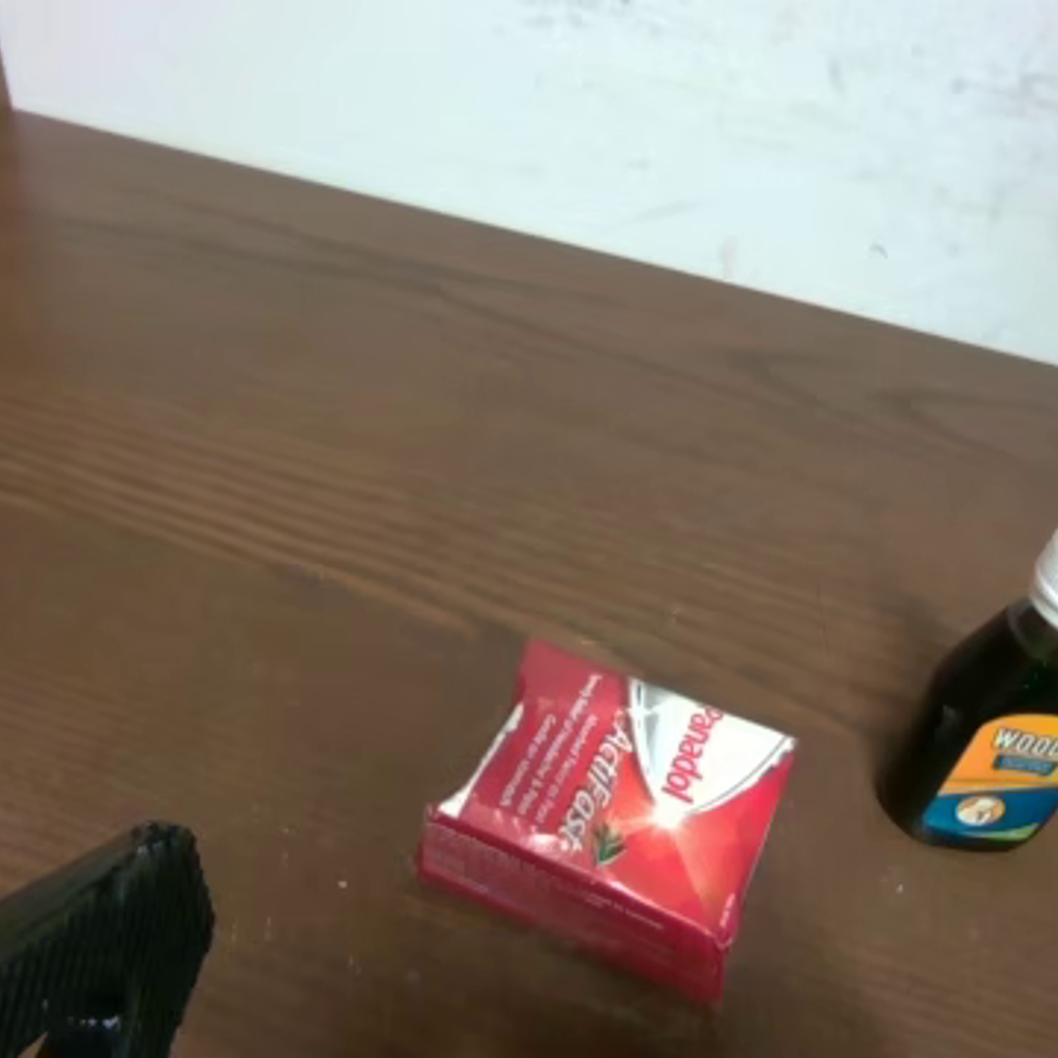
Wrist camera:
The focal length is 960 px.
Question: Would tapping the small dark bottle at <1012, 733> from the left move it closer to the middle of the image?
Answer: no

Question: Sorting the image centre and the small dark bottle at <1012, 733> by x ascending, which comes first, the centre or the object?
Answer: the centre

